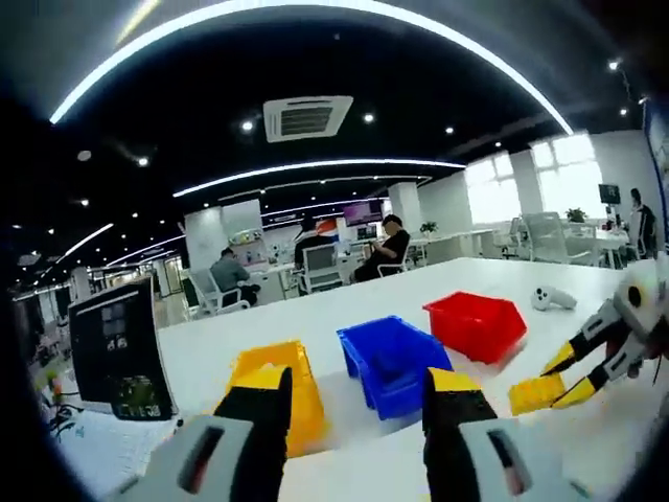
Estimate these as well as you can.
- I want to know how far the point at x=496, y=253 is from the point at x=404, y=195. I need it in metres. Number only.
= 3.002
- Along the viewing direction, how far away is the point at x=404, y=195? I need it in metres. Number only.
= 5.755
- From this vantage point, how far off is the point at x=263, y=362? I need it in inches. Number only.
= 13.1
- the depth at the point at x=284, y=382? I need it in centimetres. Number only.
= 9.5
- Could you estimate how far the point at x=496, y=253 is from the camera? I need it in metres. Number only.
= 3.858
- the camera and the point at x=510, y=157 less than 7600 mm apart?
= Yes.
